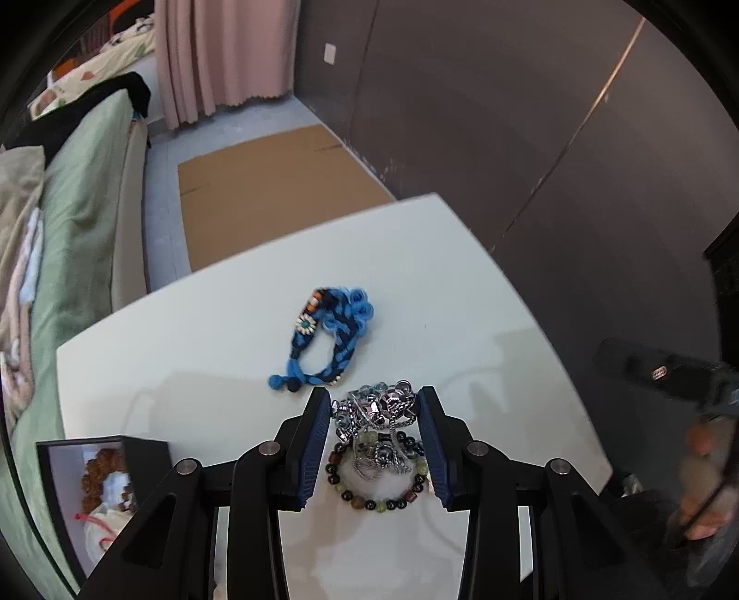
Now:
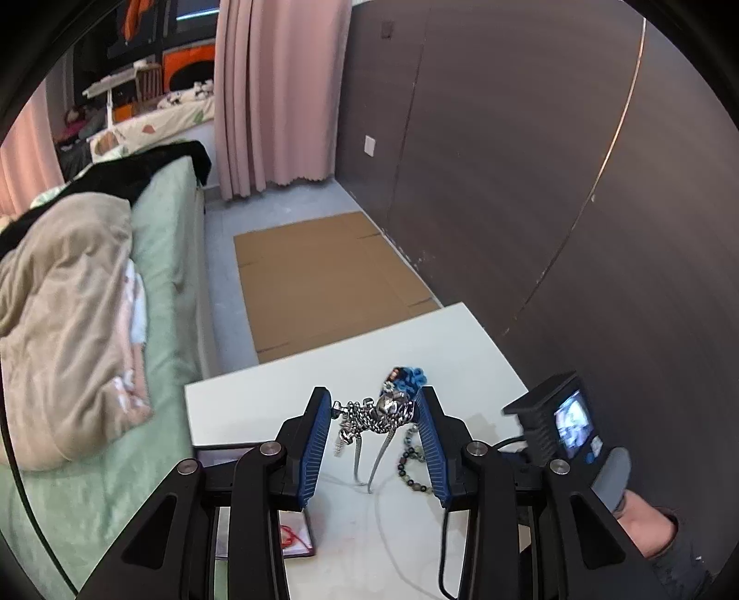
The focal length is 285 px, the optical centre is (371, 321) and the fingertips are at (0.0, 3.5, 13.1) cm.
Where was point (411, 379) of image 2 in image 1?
[346, 307]
